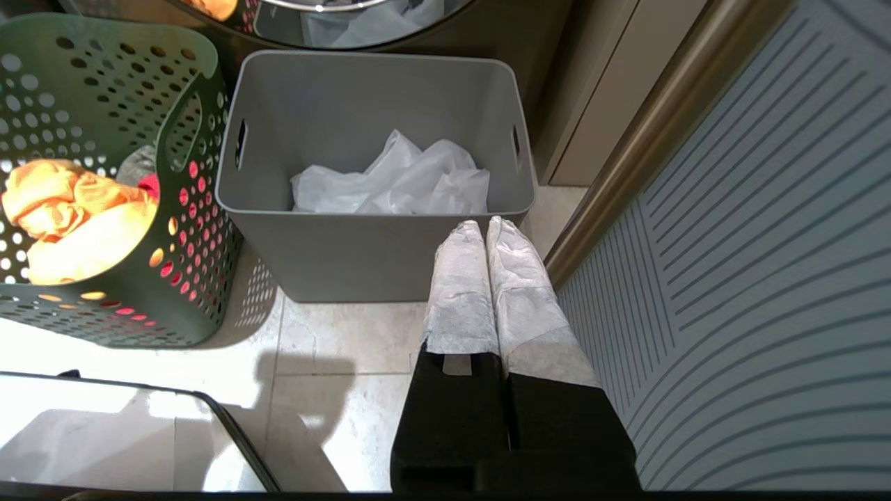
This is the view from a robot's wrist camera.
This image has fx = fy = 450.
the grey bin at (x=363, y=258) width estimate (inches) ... 14.4
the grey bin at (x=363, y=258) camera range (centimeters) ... 58.7
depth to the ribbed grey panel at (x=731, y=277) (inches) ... 10.5
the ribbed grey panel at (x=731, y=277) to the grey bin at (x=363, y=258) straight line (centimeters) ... 42.5
